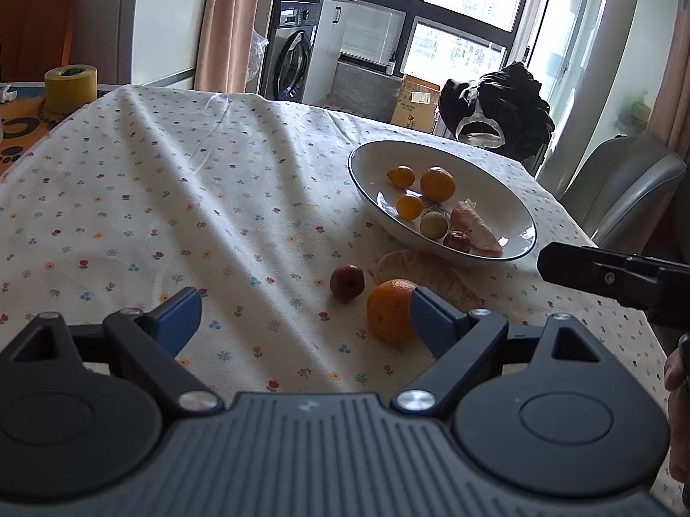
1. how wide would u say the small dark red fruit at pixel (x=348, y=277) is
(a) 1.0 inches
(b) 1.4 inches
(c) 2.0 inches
a
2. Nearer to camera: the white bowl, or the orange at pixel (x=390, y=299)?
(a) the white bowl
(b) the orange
b
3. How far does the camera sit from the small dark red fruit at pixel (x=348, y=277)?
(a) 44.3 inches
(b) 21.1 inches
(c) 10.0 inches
c
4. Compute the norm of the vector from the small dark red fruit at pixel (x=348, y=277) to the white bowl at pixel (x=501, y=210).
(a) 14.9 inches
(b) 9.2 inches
b
